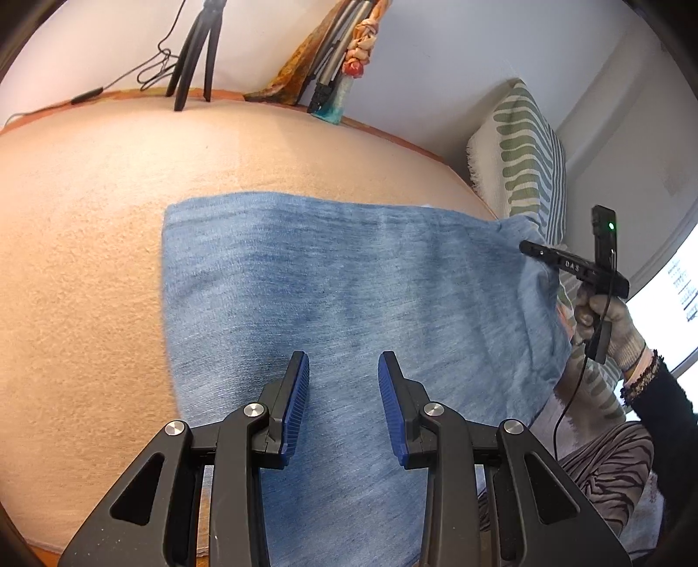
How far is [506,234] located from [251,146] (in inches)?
12.39

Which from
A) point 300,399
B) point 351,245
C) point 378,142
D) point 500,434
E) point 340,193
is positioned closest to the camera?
point 500,434

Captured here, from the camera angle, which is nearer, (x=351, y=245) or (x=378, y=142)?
(x=351, y=245)

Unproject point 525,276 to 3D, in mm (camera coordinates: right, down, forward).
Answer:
(206, -18, 257)

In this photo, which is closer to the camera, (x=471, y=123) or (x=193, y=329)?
(x=193, y=329)

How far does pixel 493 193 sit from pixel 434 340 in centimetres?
64.7

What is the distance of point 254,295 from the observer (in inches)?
5.29

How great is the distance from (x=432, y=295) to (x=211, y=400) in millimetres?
164

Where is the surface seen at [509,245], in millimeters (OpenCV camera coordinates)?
(191, -54, 266)

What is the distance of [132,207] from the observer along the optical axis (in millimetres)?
150

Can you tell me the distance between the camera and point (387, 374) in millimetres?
102

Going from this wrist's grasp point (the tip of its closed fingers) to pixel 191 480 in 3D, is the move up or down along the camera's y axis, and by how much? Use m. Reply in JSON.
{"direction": "down", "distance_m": 0.019}

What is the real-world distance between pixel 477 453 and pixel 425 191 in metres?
0.43

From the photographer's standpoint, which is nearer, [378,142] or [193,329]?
[193,329]

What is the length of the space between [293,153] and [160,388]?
0.29 m

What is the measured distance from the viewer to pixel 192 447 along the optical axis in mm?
61

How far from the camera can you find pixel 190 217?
153 mm

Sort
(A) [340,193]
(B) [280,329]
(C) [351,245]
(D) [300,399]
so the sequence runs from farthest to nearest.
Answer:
1. (A) [340,193]
2. (C) [351,245]
3. (B) [280,329]
4. (D) [300,399]

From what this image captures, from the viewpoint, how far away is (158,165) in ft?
0.61

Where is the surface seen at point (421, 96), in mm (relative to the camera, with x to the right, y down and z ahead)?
(199, -502, 538)

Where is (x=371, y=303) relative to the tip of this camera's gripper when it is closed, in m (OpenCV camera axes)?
(0.018, -0.028, 0.041)

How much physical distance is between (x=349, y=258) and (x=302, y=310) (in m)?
0.06

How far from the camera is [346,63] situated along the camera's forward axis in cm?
33.5

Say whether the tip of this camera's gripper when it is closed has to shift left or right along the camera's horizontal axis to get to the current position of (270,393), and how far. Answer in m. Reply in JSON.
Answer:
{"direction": "left", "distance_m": 0.026}

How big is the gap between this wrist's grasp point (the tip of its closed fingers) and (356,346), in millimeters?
22

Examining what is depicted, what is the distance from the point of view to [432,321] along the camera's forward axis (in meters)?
0.18

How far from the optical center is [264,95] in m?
0.38
